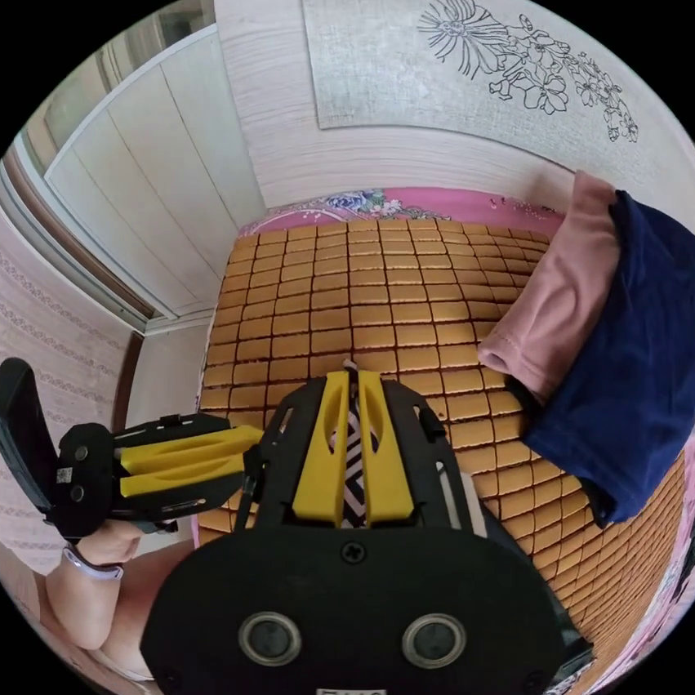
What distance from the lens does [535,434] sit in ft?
0.536

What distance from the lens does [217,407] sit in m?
0.210

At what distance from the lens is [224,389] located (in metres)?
0.220

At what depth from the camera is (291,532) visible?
44 mm

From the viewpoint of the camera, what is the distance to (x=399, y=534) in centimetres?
4.3

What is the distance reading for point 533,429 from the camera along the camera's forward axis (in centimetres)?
16.6
